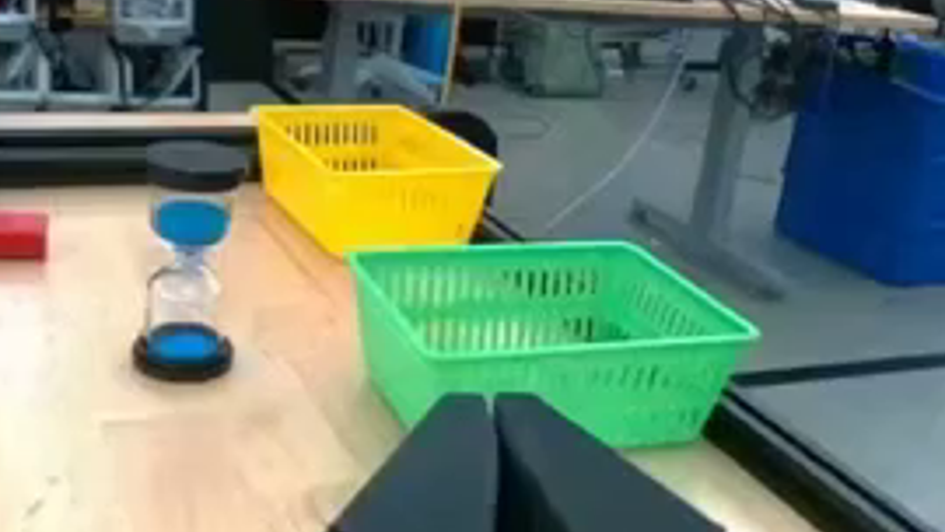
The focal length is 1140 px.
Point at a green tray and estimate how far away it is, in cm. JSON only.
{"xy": [484, 323], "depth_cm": 54.3}
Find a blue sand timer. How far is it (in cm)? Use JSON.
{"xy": [166, 358], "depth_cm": 50.7}
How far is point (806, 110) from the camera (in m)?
3.28
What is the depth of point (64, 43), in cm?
239.6
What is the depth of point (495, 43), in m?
4.59
